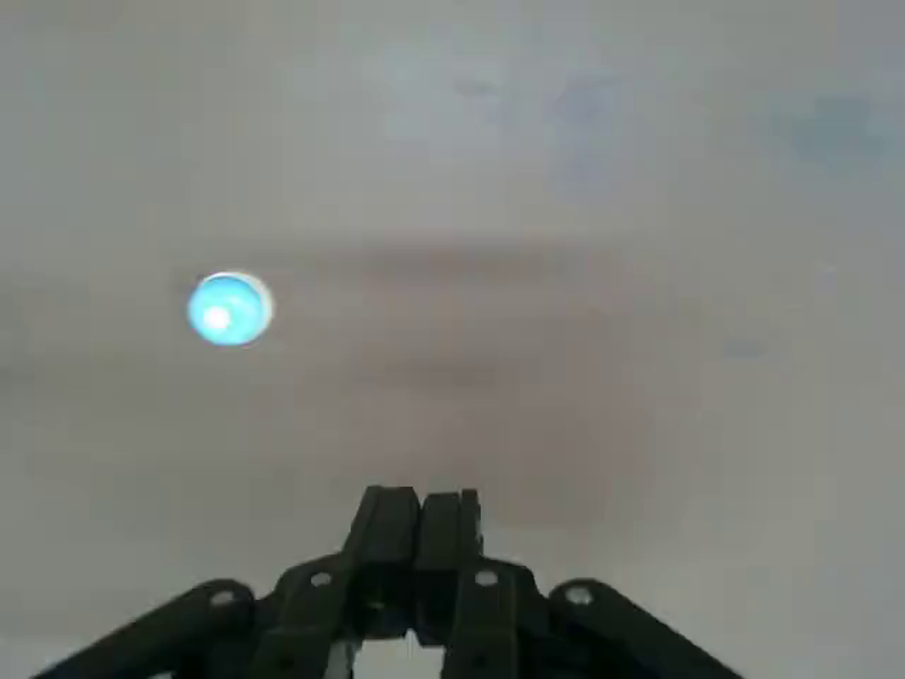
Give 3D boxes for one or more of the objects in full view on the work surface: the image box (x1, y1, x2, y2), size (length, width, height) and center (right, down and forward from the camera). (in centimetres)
light blue ball: [187, 272, 273, 347]; [6.1, 5.7, 3.7]; [-18.5, -2.6, 45.8] cm

